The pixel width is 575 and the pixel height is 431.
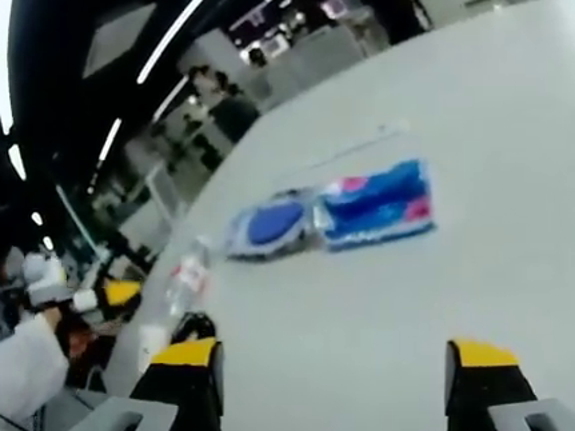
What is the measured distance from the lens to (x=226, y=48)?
4094 mm

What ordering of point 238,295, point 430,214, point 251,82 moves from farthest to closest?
1. point 251,82
2. point 238,295
3. point 430,214

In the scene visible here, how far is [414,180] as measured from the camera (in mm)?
258

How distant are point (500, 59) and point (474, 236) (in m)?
0.386

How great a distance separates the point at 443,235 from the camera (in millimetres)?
223

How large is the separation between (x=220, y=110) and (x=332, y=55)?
294.0 centimetres

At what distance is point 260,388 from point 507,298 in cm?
23.5

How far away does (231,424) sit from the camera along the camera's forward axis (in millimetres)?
229

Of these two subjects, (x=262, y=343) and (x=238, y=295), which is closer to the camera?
(x=262, y=343)

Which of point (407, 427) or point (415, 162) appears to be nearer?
point (407, 427)

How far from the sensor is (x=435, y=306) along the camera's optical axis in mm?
187

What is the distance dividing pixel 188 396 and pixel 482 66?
0.564 metres

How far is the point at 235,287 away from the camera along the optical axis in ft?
1.305

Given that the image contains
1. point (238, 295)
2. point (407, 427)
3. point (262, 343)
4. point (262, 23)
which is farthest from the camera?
point (262, 23)

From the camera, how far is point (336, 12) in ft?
8.362

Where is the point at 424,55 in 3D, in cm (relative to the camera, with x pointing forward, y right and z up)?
(55.0, 32.1, 39.7)

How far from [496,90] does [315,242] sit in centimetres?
34.2

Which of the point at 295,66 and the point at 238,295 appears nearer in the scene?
the point at 238,295

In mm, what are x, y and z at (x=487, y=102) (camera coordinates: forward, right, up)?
(292, 267, 159)

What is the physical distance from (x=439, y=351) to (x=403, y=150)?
27.2 centimetres

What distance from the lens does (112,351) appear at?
0.612 m

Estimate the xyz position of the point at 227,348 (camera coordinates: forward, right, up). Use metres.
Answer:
(0.317, -0.079, -0.163)

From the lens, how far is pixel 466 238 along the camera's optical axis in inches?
8.06
